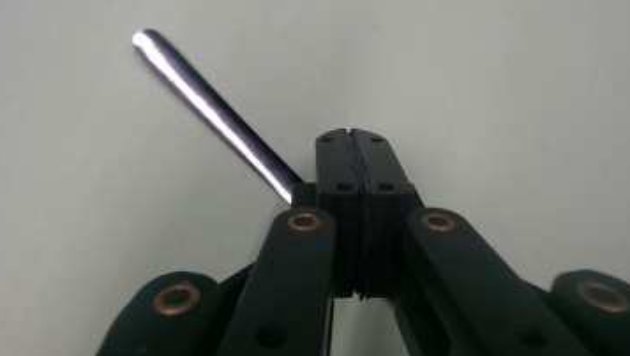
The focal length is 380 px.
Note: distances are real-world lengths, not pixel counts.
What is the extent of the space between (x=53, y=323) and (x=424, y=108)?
122 mm

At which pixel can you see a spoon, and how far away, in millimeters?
(214, 115), 120 millimeters

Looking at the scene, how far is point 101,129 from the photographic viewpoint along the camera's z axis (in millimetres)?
121

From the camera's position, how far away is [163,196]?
4.48 inches

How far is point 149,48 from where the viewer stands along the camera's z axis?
0.420 ft

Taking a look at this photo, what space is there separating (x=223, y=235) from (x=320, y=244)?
4.8cm

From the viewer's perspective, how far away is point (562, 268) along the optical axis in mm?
102

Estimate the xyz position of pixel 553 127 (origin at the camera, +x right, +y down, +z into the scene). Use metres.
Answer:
(0.072, -0.015, 0.113)

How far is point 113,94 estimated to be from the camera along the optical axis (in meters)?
0.12

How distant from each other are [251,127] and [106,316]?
0.219 ft

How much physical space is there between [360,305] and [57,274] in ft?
0.28

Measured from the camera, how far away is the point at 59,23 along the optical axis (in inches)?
5.21

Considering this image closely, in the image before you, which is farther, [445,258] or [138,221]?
[138,221]

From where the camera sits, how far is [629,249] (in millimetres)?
103

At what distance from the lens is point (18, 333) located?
0.345 feet

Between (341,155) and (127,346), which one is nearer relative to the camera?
(127,346)

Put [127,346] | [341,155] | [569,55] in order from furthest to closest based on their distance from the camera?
[569,55], [341,155], [127,346]

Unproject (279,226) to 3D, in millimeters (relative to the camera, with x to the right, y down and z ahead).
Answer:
(-7, 9, 75)
